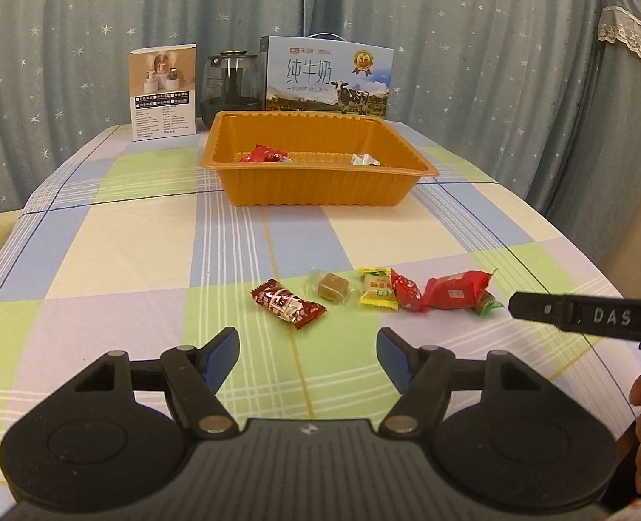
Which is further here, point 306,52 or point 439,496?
point 306,52

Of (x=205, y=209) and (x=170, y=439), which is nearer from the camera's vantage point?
(x=170, y=439)

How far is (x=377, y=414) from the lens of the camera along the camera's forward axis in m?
0.182

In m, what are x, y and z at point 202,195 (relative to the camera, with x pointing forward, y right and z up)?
(0.371, -0.148, 0.081)

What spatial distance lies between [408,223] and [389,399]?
235mm

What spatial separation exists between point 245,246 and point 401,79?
78.5 centimetres

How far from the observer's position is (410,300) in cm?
24.9

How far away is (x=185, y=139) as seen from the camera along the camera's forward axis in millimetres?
535

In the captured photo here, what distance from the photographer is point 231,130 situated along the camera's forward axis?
0.450 m

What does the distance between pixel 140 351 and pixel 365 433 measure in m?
0.196

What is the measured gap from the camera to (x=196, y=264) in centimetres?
27.4

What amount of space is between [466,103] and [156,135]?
1.004 m

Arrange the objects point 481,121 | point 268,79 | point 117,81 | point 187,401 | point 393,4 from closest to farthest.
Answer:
point 187,401, point 268,79, point 117,81, point 393,4, point 481,121

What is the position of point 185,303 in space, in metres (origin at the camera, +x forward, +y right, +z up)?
(0.237, -0.108, -0.035)

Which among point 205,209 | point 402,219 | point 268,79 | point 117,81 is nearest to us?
point 205,209

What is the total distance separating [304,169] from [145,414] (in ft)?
0.953

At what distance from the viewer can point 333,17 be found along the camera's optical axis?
0.658m

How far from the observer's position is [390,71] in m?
0.602

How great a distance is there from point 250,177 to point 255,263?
0.326ft

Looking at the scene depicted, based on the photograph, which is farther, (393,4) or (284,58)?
(393,4)

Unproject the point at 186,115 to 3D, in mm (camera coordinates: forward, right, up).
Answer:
(538, -262, 287)

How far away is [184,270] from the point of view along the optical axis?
266 mm

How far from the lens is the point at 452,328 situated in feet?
0.808
